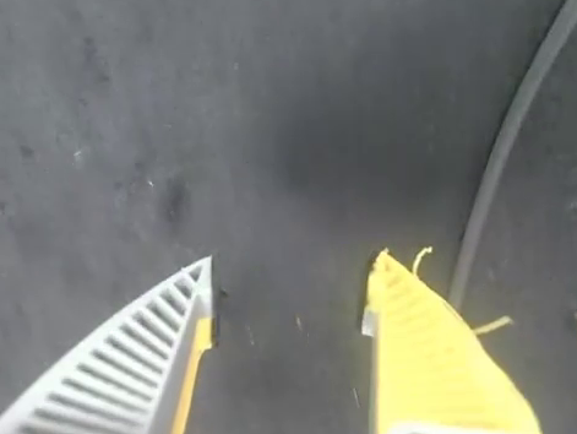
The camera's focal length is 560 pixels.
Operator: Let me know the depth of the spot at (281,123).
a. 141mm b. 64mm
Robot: a.
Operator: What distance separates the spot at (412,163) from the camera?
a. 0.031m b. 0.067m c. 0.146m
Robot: c.
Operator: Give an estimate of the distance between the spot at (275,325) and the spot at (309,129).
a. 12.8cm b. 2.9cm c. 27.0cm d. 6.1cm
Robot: d.
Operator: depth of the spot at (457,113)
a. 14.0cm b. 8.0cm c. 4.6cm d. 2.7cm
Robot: a.
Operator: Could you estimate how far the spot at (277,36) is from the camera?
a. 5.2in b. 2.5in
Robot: a.
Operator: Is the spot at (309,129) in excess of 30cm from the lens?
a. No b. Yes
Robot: a.
